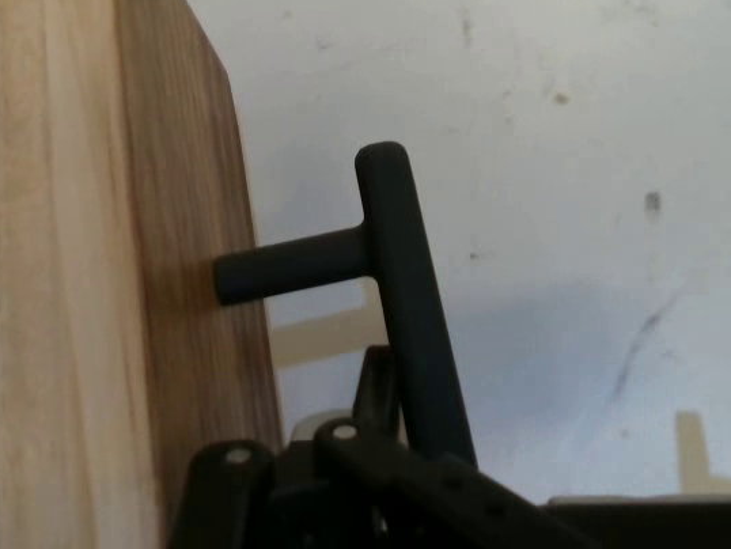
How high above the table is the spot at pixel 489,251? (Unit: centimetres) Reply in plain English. It's 0.0 centimeters up.
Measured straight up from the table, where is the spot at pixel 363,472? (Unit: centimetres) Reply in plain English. It's 14.3 centimeters up.
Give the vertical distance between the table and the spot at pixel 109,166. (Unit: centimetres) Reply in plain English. Its height is 12.9 centimeters.
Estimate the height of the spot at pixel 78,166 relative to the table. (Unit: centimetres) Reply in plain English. Its height is 12.9 centimeters.
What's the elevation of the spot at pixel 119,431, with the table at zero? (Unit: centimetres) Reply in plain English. Its height is 12.7 centimeters.
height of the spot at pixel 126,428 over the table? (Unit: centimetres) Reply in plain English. Its height is 12.7 centimeters.
